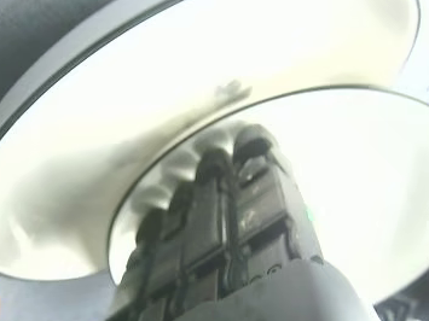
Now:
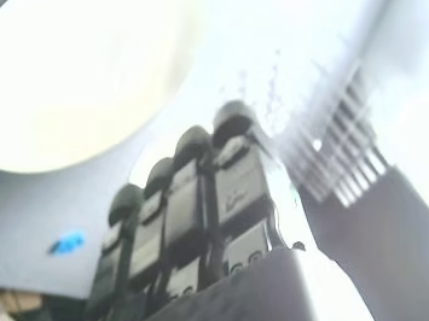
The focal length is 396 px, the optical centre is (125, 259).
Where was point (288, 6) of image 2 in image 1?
out of view
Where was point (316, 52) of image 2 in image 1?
out of view
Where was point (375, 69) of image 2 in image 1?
out of view
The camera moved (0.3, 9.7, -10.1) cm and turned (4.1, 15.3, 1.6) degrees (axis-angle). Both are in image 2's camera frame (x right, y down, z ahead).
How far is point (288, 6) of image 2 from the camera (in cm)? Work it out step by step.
In image 1: out of view, so can't triangulate
Depth by eye ≈ 37.7 cm
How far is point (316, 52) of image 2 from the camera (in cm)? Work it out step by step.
In image 1: out of view, so can't triangulate
Depth by eye ≈ 49.3 cm
